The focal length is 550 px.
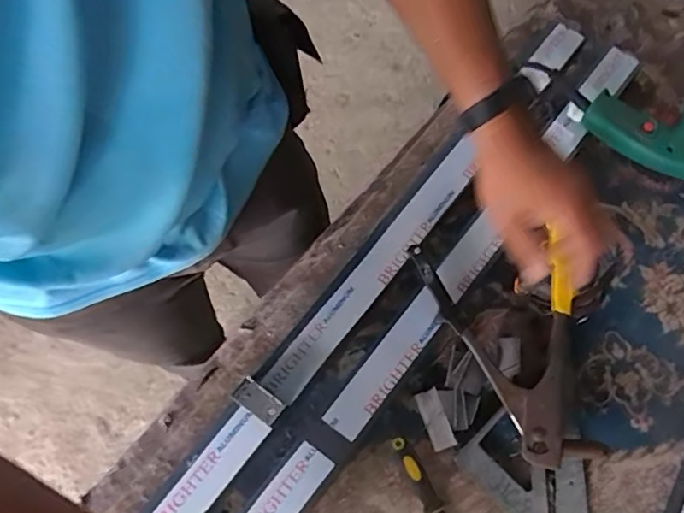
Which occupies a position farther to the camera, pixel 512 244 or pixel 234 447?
pixel 234 447

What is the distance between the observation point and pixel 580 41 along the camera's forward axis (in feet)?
2.192

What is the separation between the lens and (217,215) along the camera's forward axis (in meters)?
0.557

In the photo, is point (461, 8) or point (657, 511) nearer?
point (461, 8)

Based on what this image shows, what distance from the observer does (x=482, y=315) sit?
56.9 cm

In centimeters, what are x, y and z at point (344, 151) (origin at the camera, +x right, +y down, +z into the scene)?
(2.2, -27.2, 149.5)

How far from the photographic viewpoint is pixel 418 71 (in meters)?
1.661

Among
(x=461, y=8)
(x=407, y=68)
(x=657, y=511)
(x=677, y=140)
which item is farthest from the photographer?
(x=407, y=68)

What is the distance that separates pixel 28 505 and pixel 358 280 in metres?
0.328

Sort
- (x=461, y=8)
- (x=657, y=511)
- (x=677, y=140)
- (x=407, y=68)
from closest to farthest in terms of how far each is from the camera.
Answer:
(x=461, y=8)
(x=657, y=511)
(x=677, y=140)
(x=407, y=68)

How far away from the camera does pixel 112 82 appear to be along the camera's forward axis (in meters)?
0.332

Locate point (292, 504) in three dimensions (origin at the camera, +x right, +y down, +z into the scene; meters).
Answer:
(-0.042, 0.233, 0.509)

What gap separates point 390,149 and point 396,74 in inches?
10.02

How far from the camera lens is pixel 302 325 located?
1.920 ft

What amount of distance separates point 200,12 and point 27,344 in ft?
4.492

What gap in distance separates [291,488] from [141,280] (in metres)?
0.243

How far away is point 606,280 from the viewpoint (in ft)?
1.848

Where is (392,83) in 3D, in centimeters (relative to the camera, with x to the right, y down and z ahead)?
(16.6, -51.7, 169.1)

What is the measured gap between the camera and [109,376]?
1416 millimetres

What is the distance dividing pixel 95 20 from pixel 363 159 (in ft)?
4.042

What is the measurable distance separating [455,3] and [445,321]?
0.281 meters

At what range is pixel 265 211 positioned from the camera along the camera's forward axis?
1.962ft
